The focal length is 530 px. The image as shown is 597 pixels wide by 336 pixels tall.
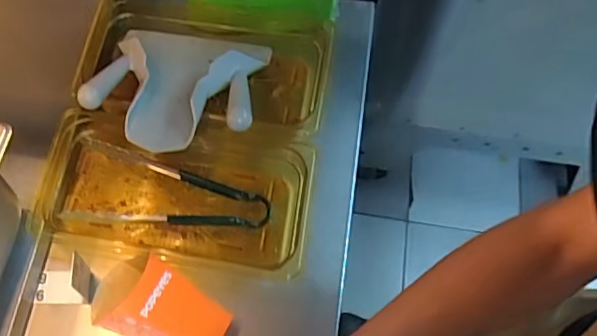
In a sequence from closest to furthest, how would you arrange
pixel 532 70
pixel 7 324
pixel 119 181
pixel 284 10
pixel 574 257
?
pixel 574 257, pixel 7 324, pixel 119 181, pixel 284 10, pixel 532 70

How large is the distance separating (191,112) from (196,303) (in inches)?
8.48

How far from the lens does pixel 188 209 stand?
0.643 m

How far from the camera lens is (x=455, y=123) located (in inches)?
49.43

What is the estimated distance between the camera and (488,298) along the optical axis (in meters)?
0.448

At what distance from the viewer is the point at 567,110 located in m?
1.258

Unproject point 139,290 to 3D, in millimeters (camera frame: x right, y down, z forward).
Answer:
(-173, 132, 546)

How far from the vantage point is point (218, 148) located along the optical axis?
65.1 centimetres

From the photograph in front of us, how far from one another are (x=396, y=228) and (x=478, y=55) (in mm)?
579

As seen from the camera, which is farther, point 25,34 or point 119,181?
point 25,34

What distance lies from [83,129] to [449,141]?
89.2 centimetres

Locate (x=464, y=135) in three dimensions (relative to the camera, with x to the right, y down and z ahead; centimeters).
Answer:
(35.1, -6.7, 128.1)

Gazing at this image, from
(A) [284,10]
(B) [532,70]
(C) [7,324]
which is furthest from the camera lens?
(B) [532,70]

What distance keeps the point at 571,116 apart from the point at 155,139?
39.18 inches

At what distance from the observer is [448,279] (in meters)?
0.456

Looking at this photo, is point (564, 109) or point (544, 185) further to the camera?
point (544, 185)

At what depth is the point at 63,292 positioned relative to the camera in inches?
23.03

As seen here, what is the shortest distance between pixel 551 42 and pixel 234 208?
0.803 metres

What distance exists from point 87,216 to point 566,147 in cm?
108.9

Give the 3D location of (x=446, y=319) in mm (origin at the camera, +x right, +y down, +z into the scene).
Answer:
(116, 124, 455)

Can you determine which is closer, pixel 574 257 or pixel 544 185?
pixel 574 257

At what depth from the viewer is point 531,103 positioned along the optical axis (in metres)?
1.242

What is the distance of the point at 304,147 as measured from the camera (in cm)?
63.8
